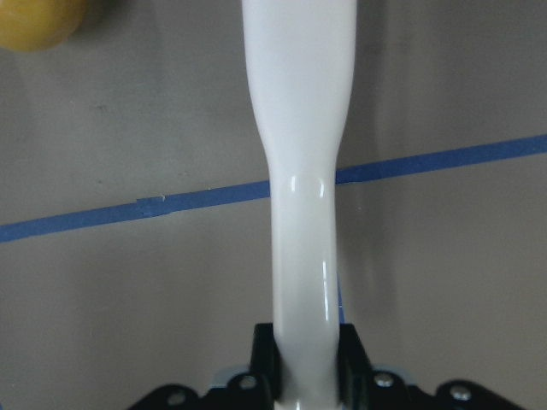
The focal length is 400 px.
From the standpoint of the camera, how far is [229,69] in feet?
0.668

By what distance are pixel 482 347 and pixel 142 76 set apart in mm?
260

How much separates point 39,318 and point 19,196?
0.080m

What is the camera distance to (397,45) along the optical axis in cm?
20.0

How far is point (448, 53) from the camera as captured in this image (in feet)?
0.659

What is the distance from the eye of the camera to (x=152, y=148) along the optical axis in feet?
0.709

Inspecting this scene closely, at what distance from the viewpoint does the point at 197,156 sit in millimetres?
217

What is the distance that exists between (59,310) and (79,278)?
27 millimetres

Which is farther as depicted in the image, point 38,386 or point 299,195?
point 38,386

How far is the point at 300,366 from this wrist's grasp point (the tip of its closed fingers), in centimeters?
2.0

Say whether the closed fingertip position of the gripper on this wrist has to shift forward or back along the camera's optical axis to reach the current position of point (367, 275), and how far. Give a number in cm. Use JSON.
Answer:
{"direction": "forward", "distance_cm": 7.8}

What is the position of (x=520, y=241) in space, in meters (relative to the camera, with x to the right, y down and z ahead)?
(0.141, 0.023, 0.231)

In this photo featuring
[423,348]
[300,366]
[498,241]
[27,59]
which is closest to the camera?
[300,366]

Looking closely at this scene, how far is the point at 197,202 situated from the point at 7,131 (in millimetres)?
108

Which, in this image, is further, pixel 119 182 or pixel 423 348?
pixel 423 348

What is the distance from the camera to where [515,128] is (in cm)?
21.2

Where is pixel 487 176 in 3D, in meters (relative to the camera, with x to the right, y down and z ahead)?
(0.116, -0.014, 0.219)

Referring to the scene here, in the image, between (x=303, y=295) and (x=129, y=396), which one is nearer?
(x=303, y=295)

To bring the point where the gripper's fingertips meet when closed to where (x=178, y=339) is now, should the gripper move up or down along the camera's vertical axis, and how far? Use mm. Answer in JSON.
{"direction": "down", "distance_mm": 28}

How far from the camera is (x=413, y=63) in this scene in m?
0.202

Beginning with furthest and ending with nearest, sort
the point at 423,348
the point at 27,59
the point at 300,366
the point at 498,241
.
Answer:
the point at 423,348, the point at 498,241, the point at 27,59, the point at 300,366

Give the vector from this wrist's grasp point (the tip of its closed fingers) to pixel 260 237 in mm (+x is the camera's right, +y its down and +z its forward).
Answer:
(-22, -39, 72)

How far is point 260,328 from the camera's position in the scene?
0.154 metres

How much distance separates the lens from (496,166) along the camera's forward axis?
21.8 centimetres

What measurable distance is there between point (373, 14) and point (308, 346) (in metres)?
0.159

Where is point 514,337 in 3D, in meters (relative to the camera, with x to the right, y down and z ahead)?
(0.150, 0.086, 0.250)

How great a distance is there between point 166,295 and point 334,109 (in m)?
0.162
